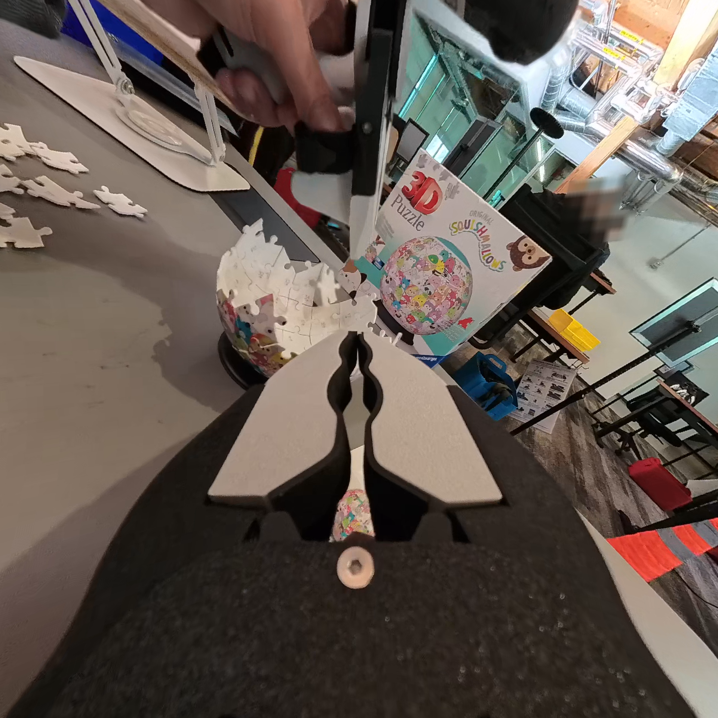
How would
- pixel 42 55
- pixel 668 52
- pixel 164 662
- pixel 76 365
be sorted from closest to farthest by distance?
1. pixel 164 662
2. pixel 76 365
3. pixel 42 55
4. pixel 668 52

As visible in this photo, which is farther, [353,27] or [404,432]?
[353,27]

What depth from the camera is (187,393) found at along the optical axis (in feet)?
0.614

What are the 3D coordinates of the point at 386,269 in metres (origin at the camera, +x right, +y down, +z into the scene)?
(0.036, -0.118, 0.398)

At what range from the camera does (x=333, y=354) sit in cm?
10.8

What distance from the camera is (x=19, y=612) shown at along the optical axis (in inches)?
3.91

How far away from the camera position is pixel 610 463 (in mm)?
3114

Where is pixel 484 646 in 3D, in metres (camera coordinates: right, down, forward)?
(0.017, 0.040, 0.041)

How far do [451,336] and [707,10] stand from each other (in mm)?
4072

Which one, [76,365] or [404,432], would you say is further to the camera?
[76,365]

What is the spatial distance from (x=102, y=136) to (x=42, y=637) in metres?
0.447

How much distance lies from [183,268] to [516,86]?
5927mm

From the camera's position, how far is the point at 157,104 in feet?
1.653

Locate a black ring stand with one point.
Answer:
(233, 361)

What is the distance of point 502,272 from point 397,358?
277 millimetres

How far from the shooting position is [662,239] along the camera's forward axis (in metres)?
4.685

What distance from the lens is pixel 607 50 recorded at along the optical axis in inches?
126.11

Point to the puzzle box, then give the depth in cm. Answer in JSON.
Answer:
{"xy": [447, 272], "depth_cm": 35.8}

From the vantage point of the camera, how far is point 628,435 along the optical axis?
3666mm
